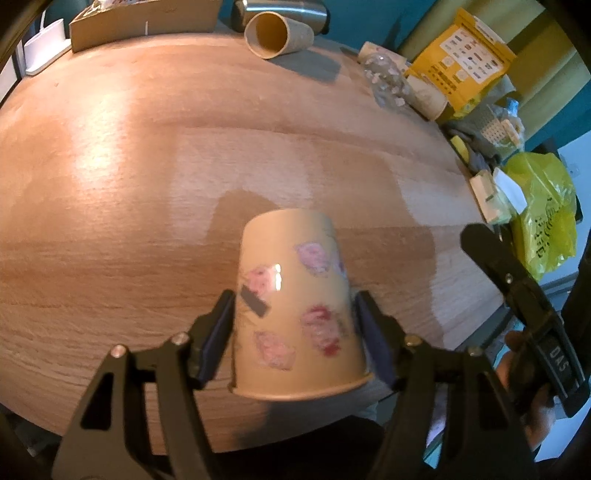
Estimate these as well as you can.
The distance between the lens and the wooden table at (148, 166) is 5.3in.
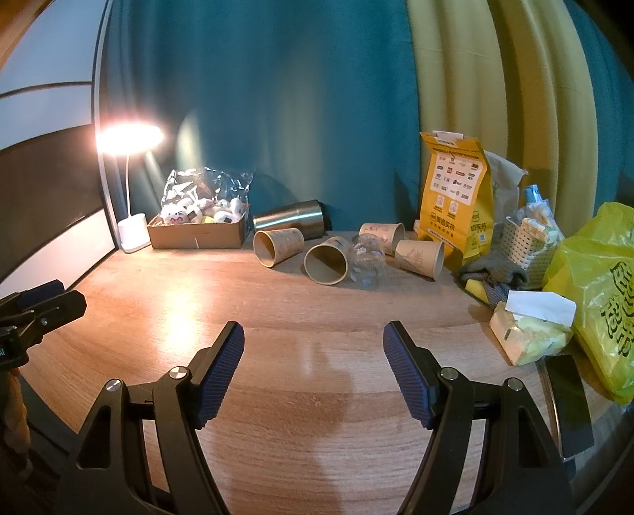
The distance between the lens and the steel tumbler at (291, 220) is 20.3in.
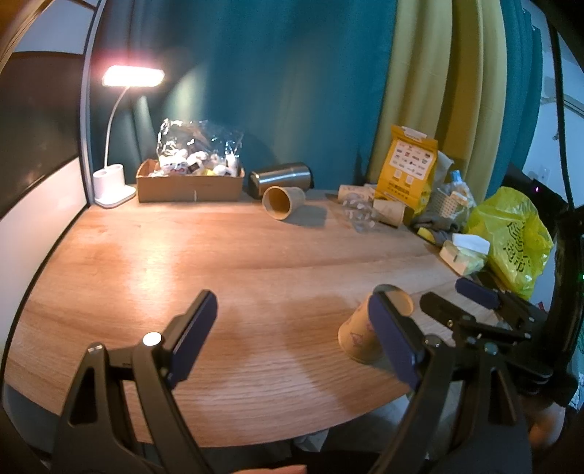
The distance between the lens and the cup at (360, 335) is 8.7in.
